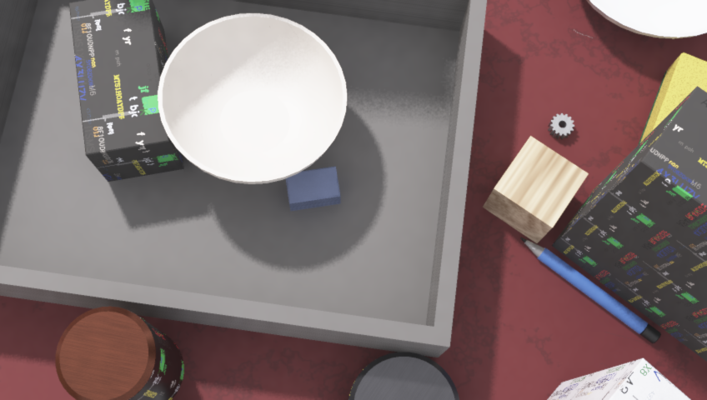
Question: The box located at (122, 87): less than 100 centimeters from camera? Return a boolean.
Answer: true

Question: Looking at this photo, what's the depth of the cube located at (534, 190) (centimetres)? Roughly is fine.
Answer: 68 centimeters

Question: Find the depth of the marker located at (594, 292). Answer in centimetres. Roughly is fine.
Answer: 71 centimeters

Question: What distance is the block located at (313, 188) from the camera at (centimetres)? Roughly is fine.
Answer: 71 centimeters

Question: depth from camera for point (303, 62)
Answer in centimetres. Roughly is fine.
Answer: 72 centimeters

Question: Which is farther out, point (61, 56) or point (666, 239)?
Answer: point (61, 56)

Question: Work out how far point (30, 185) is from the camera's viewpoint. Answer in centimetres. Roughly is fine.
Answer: 73 centimeters

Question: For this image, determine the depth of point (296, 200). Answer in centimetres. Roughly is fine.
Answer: 70 centimeters

